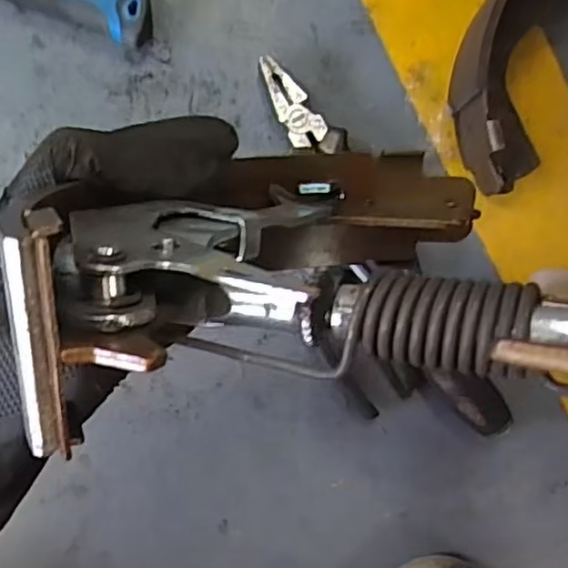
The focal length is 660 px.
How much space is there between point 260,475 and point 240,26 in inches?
13.05

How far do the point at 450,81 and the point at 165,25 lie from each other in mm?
210

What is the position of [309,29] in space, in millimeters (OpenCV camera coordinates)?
(16, -183, 503)

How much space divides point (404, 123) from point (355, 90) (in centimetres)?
4.4

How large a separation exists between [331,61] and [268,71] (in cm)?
5.3

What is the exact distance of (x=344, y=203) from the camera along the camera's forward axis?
1.018 ft

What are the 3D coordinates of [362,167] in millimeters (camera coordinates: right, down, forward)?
(36, -54, 324)

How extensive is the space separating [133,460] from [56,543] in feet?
0.285

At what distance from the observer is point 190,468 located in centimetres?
48.1

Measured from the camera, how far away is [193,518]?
478 millimetres

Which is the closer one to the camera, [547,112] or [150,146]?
[150,146]

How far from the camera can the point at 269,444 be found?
0.488 meters

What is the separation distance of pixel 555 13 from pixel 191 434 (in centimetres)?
40.0

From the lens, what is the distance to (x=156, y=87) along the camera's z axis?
492mm

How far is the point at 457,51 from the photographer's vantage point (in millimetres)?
510

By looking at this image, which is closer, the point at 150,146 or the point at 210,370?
the point at 150,146

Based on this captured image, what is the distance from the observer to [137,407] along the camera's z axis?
47.8 cm

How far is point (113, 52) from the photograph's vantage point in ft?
1.595

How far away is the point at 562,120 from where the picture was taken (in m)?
0.508

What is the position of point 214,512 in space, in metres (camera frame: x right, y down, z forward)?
(-0.054, 0.173, 0.480)
